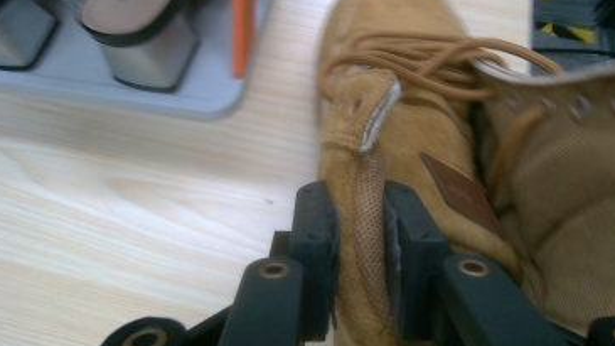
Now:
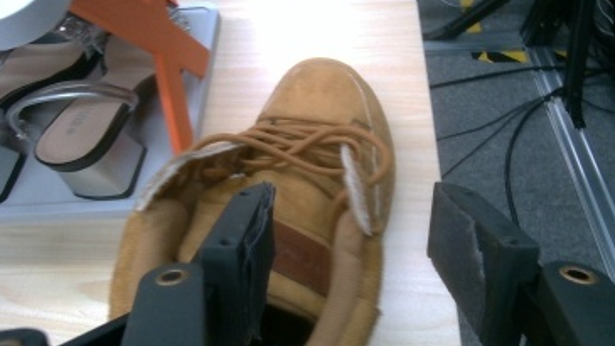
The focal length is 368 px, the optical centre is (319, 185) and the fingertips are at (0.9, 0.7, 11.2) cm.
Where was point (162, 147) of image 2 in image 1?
[218, 44]
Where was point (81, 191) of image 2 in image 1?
[122, 75]
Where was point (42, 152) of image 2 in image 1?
[88, 17]
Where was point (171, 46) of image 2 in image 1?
out of view
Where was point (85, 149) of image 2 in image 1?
[138, 23]
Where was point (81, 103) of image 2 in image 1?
out of view
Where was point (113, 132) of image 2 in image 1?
[171, 11]
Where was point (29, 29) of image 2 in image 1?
out of view
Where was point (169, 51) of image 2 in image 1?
out of view
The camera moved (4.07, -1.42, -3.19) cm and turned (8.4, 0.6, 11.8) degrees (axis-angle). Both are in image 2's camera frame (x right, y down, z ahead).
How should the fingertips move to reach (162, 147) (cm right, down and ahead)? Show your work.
Same point in image 1: (218, 44)
Lens distortion: small
Without the rotation = (218, 44) rotated by (-8.4, -0.6, -11.8) degrees = (198, 125)
Shift in x = 198 − 162 = 36 px
Pixels from centre = 198 − 319 = -121 px
Depth = (focal length × move right − pixels from centre × move ahead) / shift = (368 × 4.07 − (-121) × (-3.19)) / 36 = (1497.76 − 385.99) / 36 = 1111.77 / 36 = 30.9 cm
Right of the camera = (x − centre x) × depth / focal length = (162 − 319) × 30.9 / 368 = -13.2 cm
Down from the camera = (y − centre y) × depth / focal length = (147 − 185) × 30.9 / 368 = -3.2 cm
From the fingertips = (right, down, depth) − fingertips = (-13.2, -3.2, 30.9) − (0.9, 0.7, 11.2) = (-14.1, -3.9, 19.7) cm
Would the fingertips close on that exact spot? no
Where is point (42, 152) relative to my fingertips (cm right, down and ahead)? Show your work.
Same point in image 1: (88, 17)
Lens distortion: small
Without the rotation = (88, 17) rotated by (-8.4, -0.6, -11.8) degrees = (70, 125)
Shift in x = 70 − 42 = 28 px
Pixels from centre = 70 − 319 = -249 px
Depth = (focal length × move right − pixels from centre × move ahead) / shift = (368 × 4.07 − (-249) × (-3.19)) / 28 = (1497.76 − 794.31) / 28 = 703.45 / 28 = 25.1 cm
Right of the camera ≈ -19.1 cm
Down from the camera ≈ -2.3 cm
From the fingertips = (right, down, depth) − fingertips = (-19.1, -2.3, 25.1) − (0.9, 0.7, 11.2) = (-20.0, -3.0, 13.9) cm
Would the fingertips close on that exact spot? no
